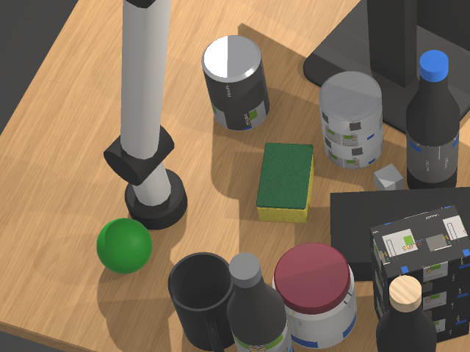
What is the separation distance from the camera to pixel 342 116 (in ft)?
4.40

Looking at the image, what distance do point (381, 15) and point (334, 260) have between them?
325mm

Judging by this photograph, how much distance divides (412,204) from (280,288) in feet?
0.67

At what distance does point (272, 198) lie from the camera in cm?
137.6

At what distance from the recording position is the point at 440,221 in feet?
3.81

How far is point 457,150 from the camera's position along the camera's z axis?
1330mm

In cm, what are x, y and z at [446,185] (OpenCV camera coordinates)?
(25.1, 1.2, 136.8)

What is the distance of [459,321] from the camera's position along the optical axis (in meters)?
1.25

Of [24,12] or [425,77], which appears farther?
[24,12]

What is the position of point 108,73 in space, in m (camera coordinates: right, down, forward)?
(-0.172, -0.139, 1.566)

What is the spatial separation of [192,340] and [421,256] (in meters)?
0.31

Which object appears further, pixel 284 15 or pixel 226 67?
pixel 284 15

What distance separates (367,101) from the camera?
134.7 centimetres

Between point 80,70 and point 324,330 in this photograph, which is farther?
point 80,70

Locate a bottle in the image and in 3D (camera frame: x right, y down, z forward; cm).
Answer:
(256, 309), at (2.2, 13.3, 114.8)

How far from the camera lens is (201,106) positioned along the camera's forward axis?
4.968ft

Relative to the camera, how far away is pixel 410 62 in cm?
144.4

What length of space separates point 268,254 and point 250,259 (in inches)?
10.54
